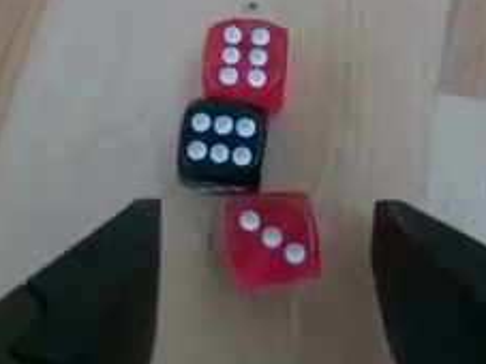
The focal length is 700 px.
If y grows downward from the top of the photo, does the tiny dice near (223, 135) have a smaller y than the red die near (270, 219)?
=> Yes.
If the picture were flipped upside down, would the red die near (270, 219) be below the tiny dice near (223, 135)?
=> No.
